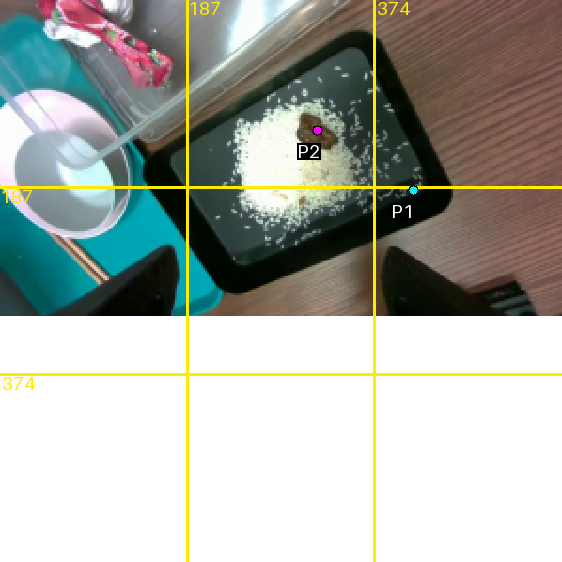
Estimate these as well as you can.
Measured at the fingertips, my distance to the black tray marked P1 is 25.1 cm.
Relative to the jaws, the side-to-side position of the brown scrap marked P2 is 3.7 cm right.
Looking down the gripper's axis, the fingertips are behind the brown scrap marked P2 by 19.7 cm.
